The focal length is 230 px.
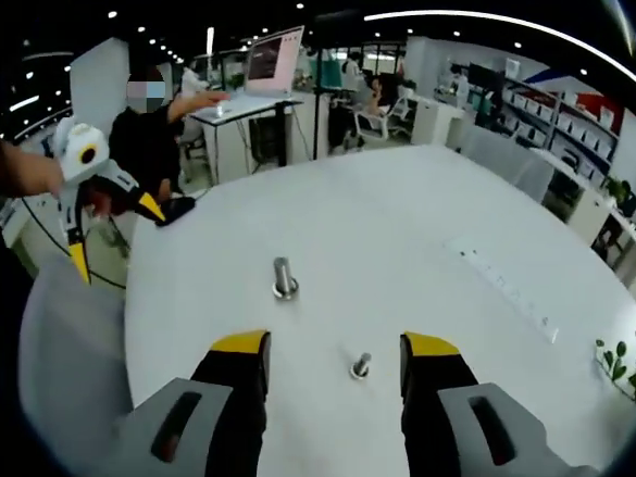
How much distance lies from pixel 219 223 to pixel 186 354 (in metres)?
0.271

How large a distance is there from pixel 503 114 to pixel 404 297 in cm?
351.7

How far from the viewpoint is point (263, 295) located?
313 millimetres

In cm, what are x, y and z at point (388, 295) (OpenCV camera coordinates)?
(10.0, 8.1, 31.2)

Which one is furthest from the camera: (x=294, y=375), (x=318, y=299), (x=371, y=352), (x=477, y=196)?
(x=477, y=196)

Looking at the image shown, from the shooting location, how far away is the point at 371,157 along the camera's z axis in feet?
2.314

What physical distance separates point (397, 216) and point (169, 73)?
4759mm

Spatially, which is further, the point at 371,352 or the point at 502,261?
the point at 502,261

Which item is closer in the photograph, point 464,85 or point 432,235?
point 432,235

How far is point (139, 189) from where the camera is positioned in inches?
9.92

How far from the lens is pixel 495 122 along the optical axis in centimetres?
222.2

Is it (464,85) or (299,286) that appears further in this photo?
(464,85)

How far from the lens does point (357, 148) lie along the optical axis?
2.253 meters

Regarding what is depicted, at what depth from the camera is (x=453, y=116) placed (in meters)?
2.425

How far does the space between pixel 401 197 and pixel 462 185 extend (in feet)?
0.851

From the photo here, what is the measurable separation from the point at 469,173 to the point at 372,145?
73.70 inches

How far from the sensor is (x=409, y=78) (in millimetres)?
2997

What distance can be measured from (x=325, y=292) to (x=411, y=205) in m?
0.301

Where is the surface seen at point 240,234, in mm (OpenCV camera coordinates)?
(-143, -8, 411)

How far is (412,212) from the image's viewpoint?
46.8cm

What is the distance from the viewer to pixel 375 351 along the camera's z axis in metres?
0.249

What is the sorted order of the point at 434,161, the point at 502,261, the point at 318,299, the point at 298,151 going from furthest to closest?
the point at 298,151 → the point at 434,161 → the point at 502,261 → the point at 318,299

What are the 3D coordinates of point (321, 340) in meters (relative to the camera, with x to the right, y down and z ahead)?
(0.003, 0.124, 0.262)
